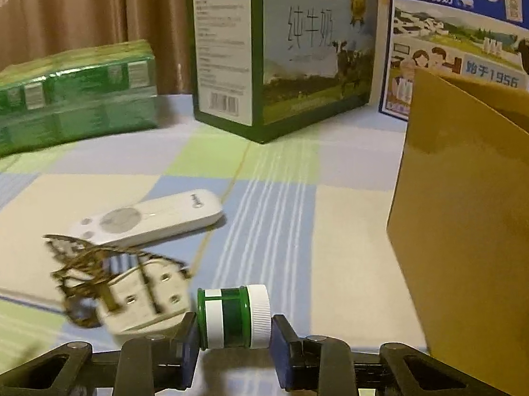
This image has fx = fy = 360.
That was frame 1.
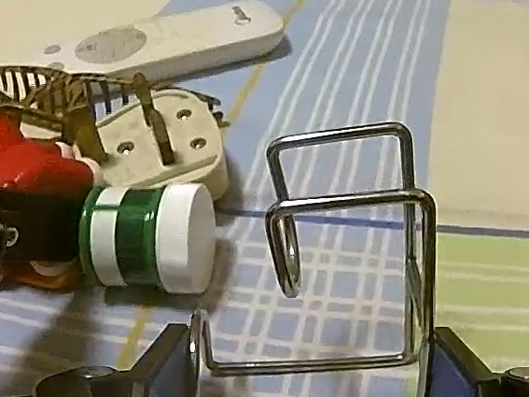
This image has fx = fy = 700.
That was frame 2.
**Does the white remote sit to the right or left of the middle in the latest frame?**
left

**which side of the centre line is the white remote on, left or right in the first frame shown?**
left

